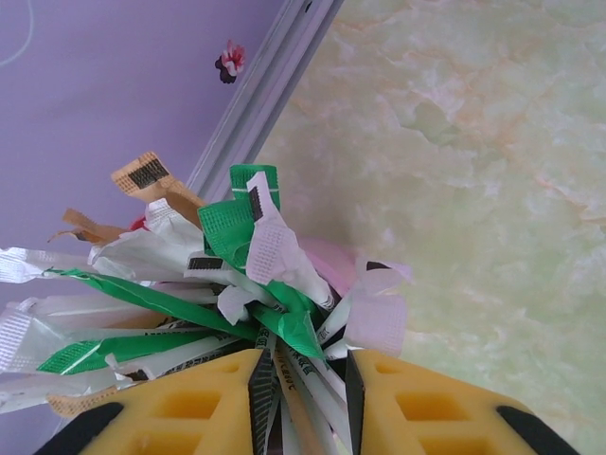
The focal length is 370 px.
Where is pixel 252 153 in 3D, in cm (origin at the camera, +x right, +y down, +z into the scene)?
(-4.6, -6.7, 33.8)

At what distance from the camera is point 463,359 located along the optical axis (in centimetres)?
29.0

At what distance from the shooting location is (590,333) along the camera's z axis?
10.81 inches

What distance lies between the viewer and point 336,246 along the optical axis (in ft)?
1.020

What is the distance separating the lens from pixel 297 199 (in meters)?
0.320

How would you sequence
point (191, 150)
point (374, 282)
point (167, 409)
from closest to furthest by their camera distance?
point (167, 409) < point (374, 282) < point (191, 150)

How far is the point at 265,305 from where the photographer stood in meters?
0.114

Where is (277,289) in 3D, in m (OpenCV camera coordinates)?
(-0.007, 0.018, 0.106)

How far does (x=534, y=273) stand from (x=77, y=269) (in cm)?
30.1

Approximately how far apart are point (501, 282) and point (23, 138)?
0.337 metres

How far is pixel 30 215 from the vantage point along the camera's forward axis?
0.242 metres

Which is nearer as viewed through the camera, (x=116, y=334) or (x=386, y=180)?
(x=116, y=334)

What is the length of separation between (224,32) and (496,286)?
305 mm

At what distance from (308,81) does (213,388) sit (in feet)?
0.981

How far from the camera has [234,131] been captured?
37.7cm

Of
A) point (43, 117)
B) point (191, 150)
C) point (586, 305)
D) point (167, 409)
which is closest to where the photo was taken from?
point (167, 409)

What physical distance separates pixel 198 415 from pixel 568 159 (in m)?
0.320

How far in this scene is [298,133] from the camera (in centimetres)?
32.2

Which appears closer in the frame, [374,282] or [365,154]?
[374,282]

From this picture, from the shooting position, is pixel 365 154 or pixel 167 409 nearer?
pixel 167 409

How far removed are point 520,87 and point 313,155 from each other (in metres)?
0.171

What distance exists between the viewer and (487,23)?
0.296m

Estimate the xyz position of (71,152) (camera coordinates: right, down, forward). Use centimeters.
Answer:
(-15.3, -5.0, 24.4)
